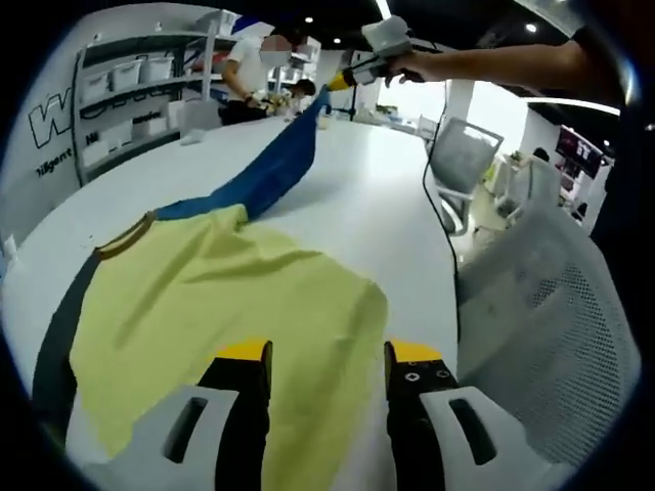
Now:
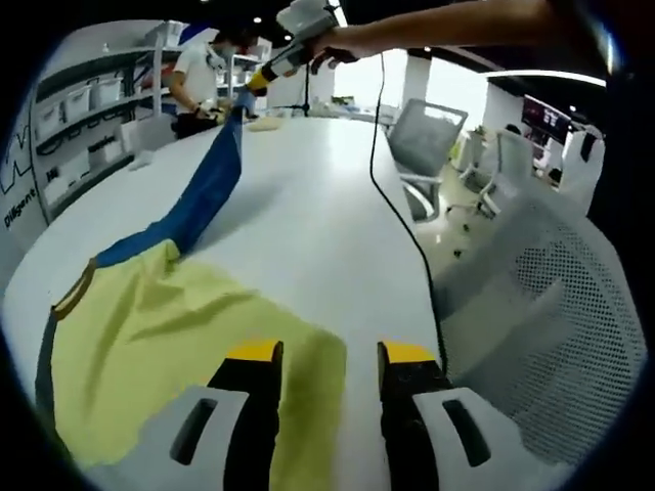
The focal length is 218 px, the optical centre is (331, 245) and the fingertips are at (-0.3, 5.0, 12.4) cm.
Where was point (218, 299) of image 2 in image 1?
[290, 253]
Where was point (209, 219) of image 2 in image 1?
[277, 197]
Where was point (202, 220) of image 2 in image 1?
[268, 197]
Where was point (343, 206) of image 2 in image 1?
[389, 204]
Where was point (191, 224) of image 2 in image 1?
[256, 199]
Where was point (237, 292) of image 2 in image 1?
[308, 250]
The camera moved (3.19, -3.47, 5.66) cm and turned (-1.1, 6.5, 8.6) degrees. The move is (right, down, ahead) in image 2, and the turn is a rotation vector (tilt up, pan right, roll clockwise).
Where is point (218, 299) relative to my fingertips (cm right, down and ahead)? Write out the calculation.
In image 1: (290, 253)
Lens distortion: too large to triangulate
Estimated depth ≈ 17.0 cm
Right of the camera ≈ -10.0 cm
Down from the camera ≈ 4.8 cm
From the fingertips = (right, down, depth) - fingertips = (-10.0, 4.8, 17.0) - (-0.3, 5.0, 12.4) = (-9.7, -0.2, 4.6) cm
Between the fingers? no
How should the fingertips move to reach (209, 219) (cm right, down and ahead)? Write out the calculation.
In image 1: (277, 197)
Lens distortion: too large to triangulate
Estimated depth ≈ 26.8 cm
Right of the camera ≈ -17.1 cm
Down from the camera ≈ -3.6 cm
From the fingertips = (right, down, depth) - fingertips = (-17.1, -3.6, 26.8) - (-0.3, 5.0, 12.4) = (-16.8, -8.6, 14.4) cm
Between the fingers? no
